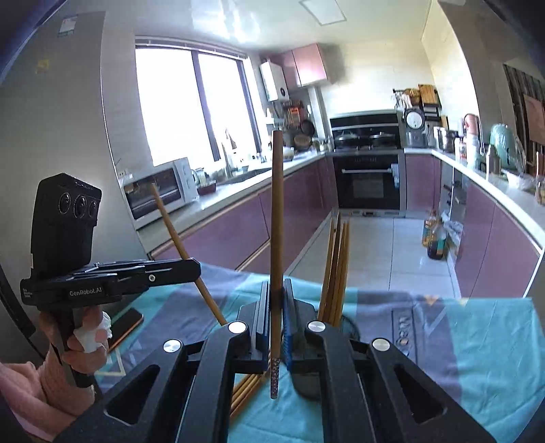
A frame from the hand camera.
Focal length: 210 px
As far as I can tell, point (x=285, y=386) is 22 cm from the camera.
Comparing point (x=364, y=170) with point (x=315, y=259), the object at greater depth is point (x=364, y=170).
The distance from the camera to point (x=155, y=172) comes out to 80 cm.
Relative to the camera, point (x=424, y=193) sits at a depth of 174 cm.
